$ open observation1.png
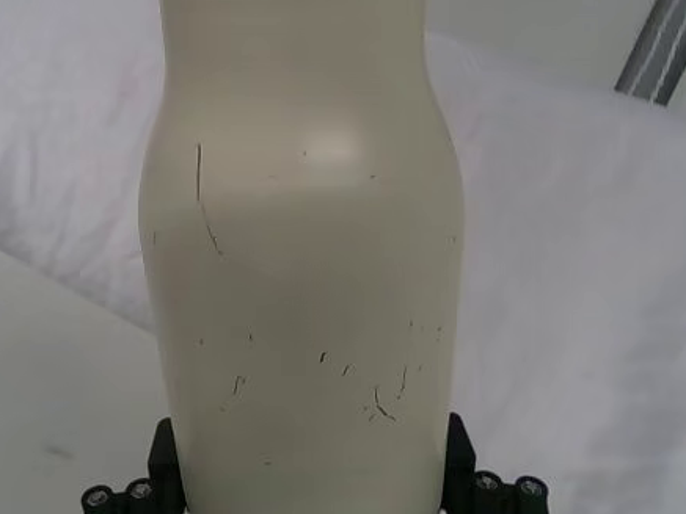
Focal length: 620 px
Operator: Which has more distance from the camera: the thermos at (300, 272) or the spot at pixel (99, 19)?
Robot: the spot at pixel (99, 19)
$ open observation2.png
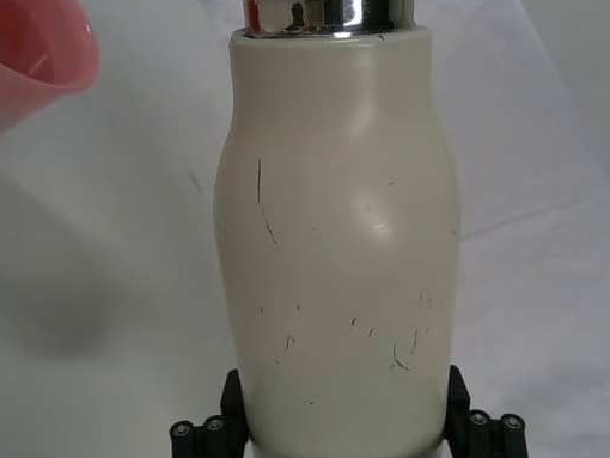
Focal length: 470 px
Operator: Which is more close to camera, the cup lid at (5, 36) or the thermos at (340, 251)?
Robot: the thermos
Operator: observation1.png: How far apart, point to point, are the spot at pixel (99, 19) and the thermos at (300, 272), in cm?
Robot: approximately 54.7 cm
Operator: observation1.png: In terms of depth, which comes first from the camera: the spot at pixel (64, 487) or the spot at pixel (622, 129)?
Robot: the spot at pixel (64, 487)
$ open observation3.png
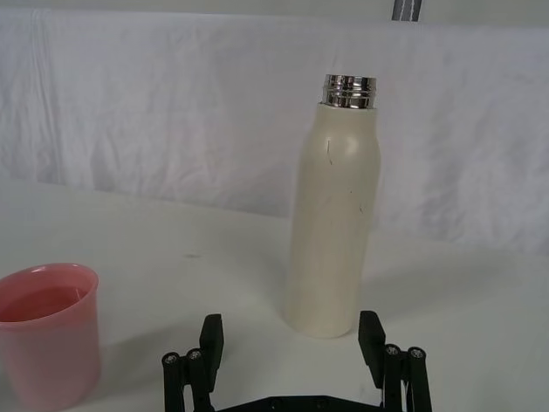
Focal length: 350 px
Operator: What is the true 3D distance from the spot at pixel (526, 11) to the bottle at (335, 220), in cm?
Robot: approximately 64.6 cm
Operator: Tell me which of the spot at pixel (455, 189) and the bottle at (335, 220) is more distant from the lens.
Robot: the spot at pixel (455, 189)
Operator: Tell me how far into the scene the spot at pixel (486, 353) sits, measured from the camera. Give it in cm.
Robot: approximately 30.9 cm
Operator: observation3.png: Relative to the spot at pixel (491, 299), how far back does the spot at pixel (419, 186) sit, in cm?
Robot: approximately 18.4 cm
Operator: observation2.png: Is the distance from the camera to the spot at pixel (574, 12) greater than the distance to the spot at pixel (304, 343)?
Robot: yes
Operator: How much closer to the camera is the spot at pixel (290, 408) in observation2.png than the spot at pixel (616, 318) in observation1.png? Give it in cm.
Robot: 33.8 cm
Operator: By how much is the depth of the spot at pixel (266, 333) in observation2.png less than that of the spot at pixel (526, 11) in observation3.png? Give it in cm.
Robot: 48.9 cm
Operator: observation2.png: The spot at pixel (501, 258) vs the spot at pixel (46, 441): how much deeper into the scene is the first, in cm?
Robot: approximately 30.5 cm
